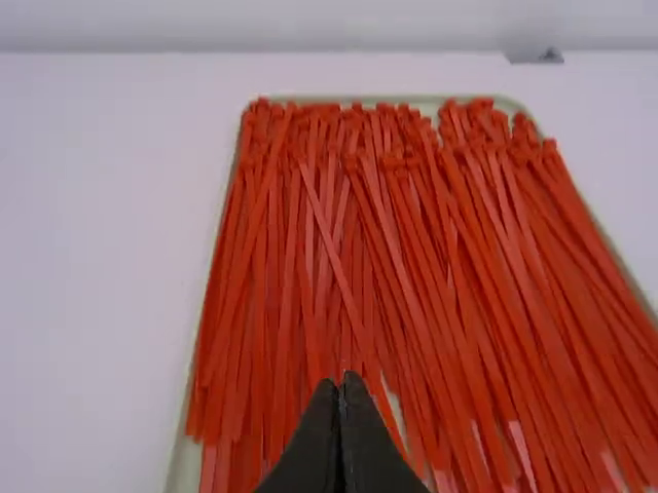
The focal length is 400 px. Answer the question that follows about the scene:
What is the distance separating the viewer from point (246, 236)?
0.863ft

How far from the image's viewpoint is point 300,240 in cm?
26.5

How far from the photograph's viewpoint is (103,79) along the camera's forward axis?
0.419 metres

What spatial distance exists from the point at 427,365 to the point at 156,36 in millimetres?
484

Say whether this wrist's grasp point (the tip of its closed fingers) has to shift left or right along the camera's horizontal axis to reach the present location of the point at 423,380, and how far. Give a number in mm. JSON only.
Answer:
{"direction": "right", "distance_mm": 43}

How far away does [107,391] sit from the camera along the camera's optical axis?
0.672 ft

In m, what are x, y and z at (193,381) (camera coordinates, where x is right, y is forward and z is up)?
(-0.075, 0.207, -0.068)

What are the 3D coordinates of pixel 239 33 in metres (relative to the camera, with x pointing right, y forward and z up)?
(-0.117, 0.470, 0.257)

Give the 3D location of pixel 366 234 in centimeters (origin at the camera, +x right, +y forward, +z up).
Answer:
(1.9, 27.0, 1.1)

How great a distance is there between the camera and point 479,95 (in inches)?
16.15

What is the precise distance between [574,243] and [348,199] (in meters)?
0.157

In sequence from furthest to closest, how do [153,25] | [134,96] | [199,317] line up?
[153,25] → [134,96] → [199,317]

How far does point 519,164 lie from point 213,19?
377 mm

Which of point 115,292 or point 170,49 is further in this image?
point 170,49

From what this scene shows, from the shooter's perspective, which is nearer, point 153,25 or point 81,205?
point 81,205

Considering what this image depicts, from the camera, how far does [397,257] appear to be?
25.4 centimetres

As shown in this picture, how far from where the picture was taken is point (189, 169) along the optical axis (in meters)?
0.322

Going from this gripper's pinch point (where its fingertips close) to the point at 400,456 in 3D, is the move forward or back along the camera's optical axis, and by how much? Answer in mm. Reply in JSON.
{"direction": "back", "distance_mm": 35}

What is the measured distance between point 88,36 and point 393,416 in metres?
0.536

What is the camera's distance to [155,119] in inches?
14.58

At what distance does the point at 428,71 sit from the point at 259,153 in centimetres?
24.1

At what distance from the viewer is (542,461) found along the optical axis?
0.181m

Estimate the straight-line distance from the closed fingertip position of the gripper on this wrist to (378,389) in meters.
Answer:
0.115

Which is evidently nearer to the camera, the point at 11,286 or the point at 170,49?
the point at 11,286

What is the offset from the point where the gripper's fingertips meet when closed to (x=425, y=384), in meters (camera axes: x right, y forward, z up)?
(0.044, 0.109, -0.034)

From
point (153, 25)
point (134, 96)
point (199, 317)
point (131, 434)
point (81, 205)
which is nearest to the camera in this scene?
point (131, 434)

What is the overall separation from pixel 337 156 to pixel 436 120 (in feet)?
0.362
